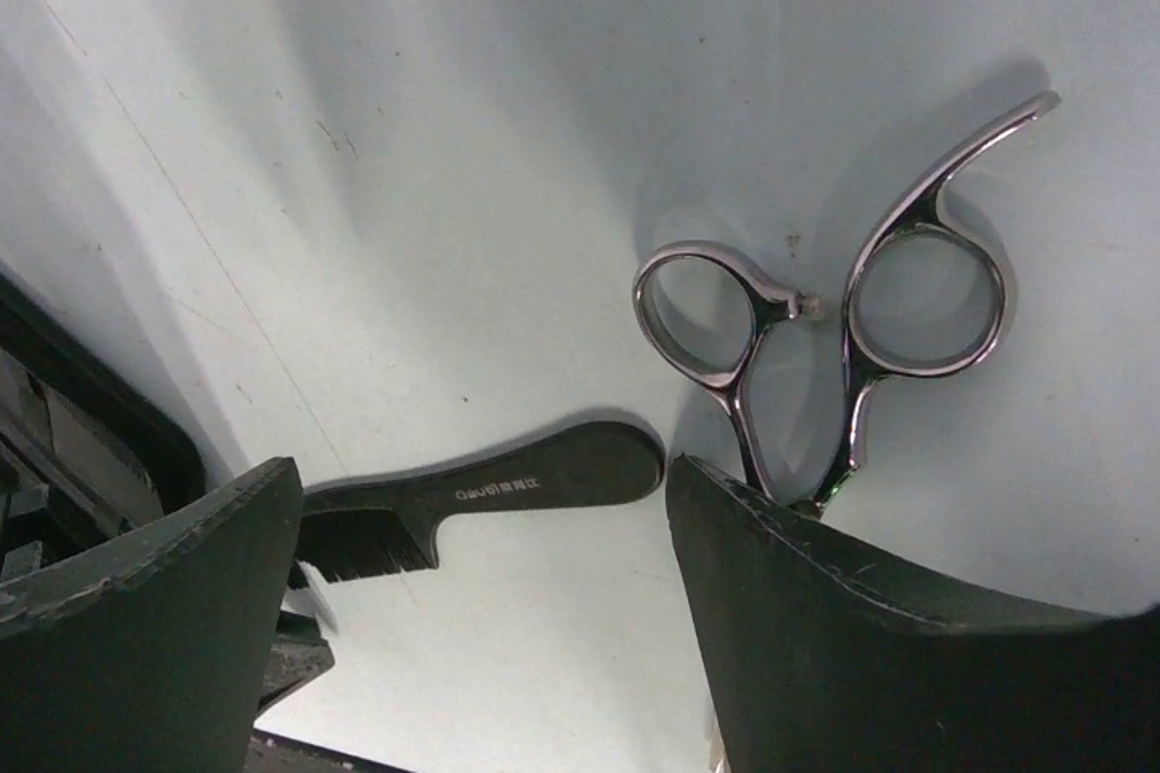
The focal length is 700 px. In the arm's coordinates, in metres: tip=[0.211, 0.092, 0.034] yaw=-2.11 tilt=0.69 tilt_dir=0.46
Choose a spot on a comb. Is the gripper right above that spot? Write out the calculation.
Comb: at (592, 466)
Spot straight below the gripper: (539, 420)
Gap right in the picture ≈ 0.014 m
Gap up in the picture ≈ -0.007 m
Picture right, in the arm's axes = (cos(yaw), sin(yaw)) = (cos(-2.11), sin(-2.11)) = (-0.513, -0.858)
Picture up, in the arm's axes = (-sin(yaw), cos(yaw)) = (0.858, -0.513)
Move = gap right · picture right + gap up · picture up = 0.014 · (-0.513, -0.858) + (-0.007) · (0.858, -0.513) = (-0.013, -0.008) m
Goal = tip + move = (0.211, 0.092) + (-0.013, -0.008) = (0.198, 0.084) m
Length of the move = √((-0.013)² + (-0.008)²) = 0.015 m
Lined up (within 0.02 m)? 0.015 < 0.02, so yes
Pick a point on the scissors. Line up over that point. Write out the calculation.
Scissors: at (919, 218)
Spot straight below the gripper: (539, 420)
Gap right in the picture ≈ 0.064 m
Gap up in the picture ≈ 0.061 m
Picture right, in the arm's axes = (cos(yaw), sin(yaw)) = (cos(-2.11), sin(-2.11)) = (-0.513, -0.858)
Picture up, in the arm's axes = (-sin(yaw), cos(yaw)) = (0.858, -0.513)
Move = gap right · picture right + gap up · picture up = 0.064 · (-0.513, -0.858) + 0.061 · (0.858, -0.513) = (0.020, -0.086) m
Goal = tip + move = (0.211, 0.092) + (0.020, -0.086) = (0.231, 0.006) m
Length of the move = √(0.020² + (-0.086)²) = 0.088 m
Lined up already (within 0.02 m)? 0.088 ≥ 0.02, so no
